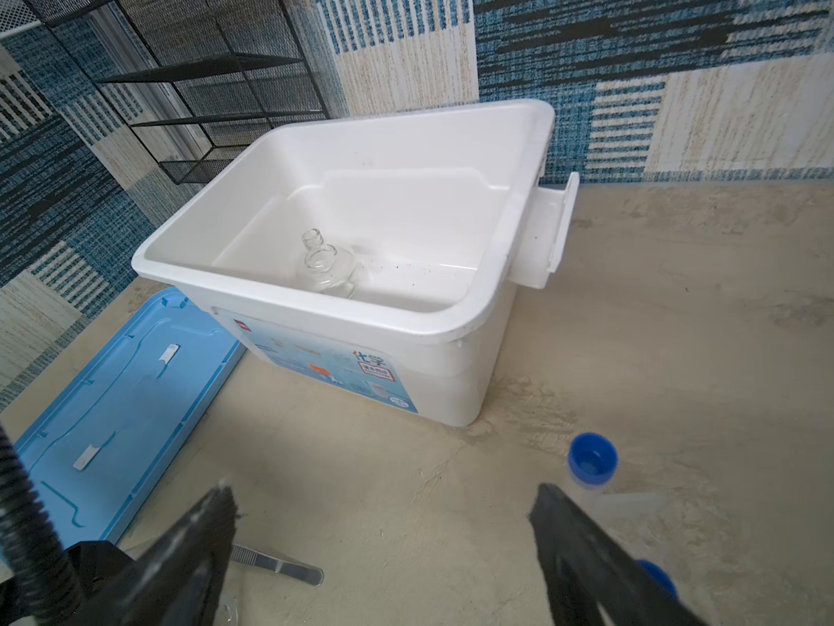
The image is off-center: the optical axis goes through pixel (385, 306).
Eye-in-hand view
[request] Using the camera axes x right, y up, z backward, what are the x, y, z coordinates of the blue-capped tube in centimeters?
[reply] (8.1, -5.6, -13.7)
